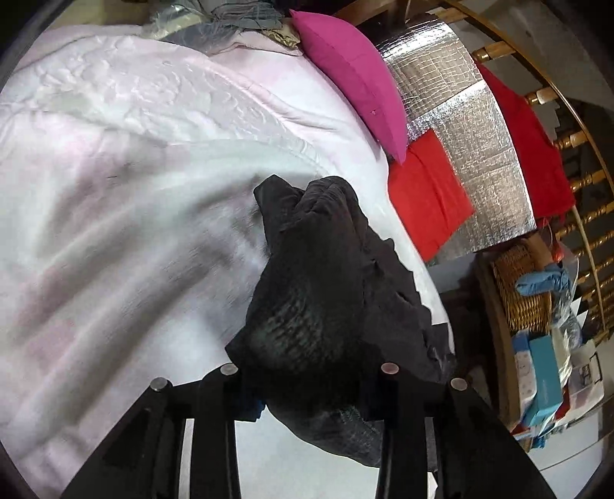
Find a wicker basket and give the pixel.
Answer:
(527, 310)

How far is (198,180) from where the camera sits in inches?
6.81

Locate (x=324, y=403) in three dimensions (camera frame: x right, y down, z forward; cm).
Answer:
(0.8, 5.8, 8.5)

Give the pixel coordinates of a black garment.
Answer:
[322,291]

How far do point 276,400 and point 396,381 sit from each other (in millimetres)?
49

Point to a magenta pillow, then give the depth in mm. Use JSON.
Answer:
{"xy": [356, 84], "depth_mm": 379}

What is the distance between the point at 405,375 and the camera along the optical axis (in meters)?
0.08

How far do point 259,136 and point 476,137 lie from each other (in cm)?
89.8

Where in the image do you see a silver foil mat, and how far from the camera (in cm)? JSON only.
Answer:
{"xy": [479, 127], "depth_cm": 62.2}

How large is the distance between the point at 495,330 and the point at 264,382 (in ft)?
3.06

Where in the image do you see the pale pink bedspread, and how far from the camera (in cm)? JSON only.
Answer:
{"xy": [114, 200], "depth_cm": 11.6}

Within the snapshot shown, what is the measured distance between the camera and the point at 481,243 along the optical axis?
2.975 feet

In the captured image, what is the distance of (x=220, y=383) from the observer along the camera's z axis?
7.3 centimetres

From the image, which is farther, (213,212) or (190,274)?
(213,212)

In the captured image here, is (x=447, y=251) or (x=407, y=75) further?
(x=447, y=251)

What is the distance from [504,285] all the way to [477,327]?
0.37m

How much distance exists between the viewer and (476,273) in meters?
0.91

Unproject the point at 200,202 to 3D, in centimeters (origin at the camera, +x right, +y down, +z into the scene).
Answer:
(-8.3, -4.8, 17.0)

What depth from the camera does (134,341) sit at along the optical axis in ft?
0.35

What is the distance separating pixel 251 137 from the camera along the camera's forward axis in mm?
262

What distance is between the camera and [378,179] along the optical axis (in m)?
0.51

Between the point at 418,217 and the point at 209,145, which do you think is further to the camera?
the point at 418,217
